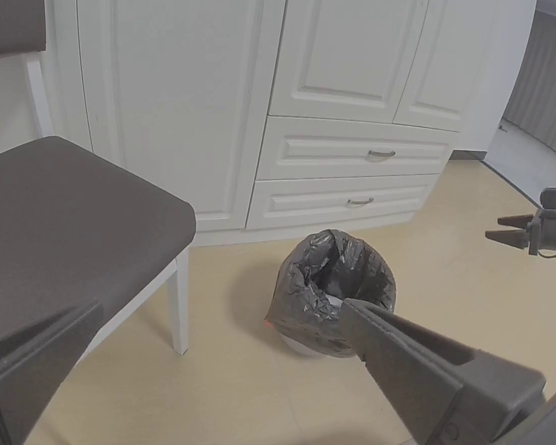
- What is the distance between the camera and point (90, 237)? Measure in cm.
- I'd say 23.1 cm.
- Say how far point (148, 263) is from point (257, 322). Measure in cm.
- Approximately 50.4 cm.
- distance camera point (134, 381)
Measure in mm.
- Its depth is about 487 mm.
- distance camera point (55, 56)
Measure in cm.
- Roughly 30.7 cm from the viewpoint.
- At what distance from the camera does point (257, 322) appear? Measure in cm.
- 68.6 cm or so.
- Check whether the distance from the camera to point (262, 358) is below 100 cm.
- yes
